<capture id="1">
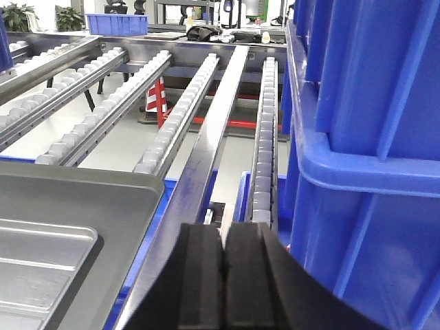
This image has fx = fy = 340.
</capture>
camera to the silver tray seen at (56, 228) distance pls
37.1 centimetres.
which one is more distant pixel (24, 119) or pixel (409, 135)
Pixel (24, 119).
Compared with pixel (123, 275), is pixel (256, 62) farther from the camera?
Yes.
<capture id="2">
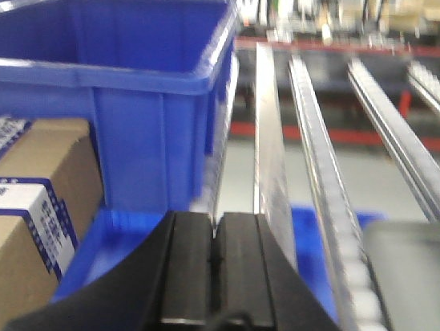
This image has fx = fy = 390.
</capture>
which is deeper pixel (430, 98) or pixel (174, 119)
Pixel (430, 98).
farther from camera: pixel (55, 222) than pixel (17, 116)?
No.
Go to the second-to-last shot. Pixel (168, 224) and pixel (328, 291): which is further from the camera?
Pixel (168, 224).
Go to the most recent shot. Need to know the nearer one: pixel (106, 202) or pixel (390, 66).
Pixel (106, 202).
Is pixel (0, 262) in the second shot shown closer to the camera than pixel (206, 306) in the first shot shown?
No.
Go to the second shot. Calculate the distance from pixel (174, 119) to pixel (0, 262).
18.5 centimetres.
